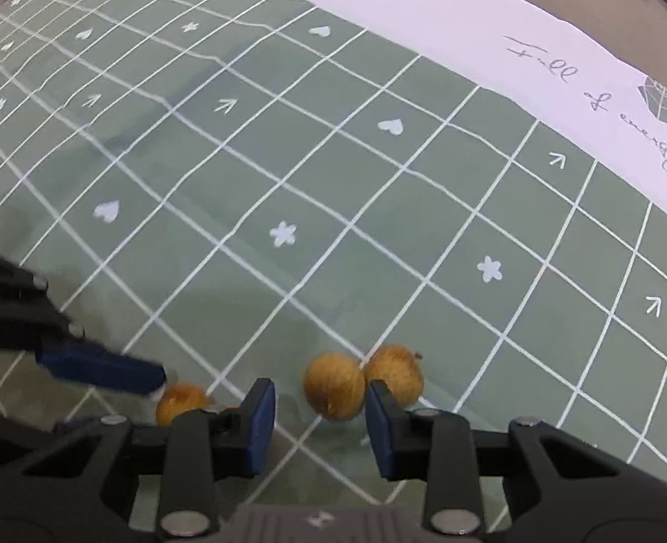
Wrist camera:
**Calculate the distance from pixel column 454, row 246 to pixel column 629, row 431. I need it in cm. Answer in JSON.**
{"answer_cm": 13.4}

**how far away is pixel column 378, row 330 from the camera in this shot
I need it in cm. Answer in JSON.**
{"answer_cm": 21.1}

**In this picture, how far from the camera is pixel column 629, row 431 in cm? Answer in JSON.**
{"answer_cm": 18.6}

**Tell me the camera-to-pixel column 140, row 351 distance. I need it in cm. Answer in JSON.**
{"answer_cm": 20.6}

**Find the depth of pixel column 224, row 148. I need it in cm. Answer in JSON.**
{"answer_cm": 25.6}

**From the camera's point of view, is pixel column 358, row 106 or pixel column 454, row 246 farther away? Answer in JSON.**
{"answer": "pixel column 358, row 106"}

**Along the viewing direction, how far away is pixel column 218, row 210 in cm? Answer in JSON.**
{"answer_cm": 23.8}

